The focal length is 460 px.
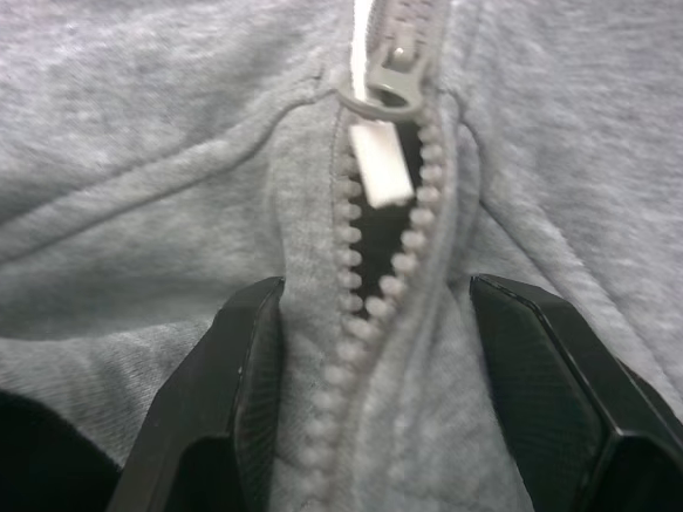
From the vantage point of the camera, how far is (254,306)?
0.258 ft

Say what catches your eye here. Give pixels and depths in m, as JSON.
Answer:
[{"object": "chunky grey plastic zip", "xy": [418, 229], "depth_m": 0.084}, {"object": "slider", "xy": [401, 66], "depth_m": 0.090}]

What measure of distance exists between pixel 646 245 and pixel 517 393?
1.85 inches

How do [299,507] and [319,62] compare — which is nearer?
[299,507]

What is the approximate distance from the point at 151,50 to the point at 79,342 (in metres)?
0.067

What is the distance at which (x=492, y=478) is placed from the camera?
7.7cm

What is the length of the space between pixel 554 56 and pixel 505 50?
13 millimetres

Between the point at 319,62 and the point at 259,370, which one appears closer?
the point at 259,370

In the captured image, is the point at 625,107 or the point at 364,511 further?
the point at 625,107

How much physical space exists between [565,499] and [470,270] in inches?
1.73

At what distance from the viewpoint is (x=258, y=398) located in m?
0.068

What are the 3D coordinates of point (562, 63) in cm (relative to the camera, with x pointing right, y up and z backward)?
(5.2, 4.6, -11.0)

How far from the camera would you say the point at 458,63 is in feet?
0.317

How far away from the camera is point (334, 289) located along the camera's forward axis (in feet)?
0.269

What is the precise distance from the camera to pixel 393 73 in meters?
0.089

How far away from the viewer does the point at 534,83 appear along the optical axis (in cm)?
10.7

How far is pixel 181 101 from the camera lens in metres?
0.101

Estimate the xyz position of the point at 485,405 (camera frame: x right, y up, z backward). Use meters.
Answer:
(0.025, -0.027, -0.082)
